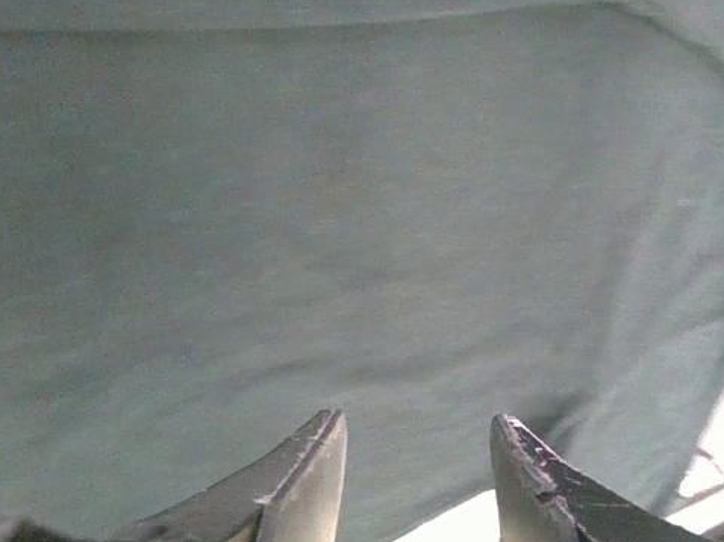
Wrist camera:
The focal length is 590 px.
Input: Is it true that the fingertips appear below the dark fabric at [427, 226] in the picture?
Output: yes
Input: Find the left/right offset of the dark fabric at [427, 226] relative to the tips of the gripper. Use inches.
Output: right by 0.1 inches
